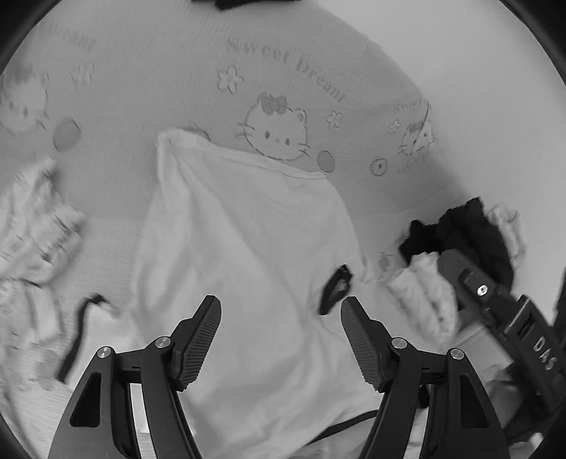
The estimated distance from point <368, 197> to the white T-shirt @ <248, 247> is 427 millimeters.
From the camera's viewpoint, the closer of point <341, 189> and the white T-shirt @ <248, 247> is the white T-shirt @ <248, 247>.
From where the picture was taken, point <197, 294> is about 234 millimeters away.
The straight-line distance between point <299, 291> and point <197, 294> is 138 millimeters.
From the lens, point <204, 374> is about 184 millimeters away.
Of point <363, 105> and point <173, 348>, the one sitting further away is point <363, 105>.
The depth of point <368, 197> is 581 millimeters.
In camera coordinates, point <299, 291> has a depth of 299 millimeters.
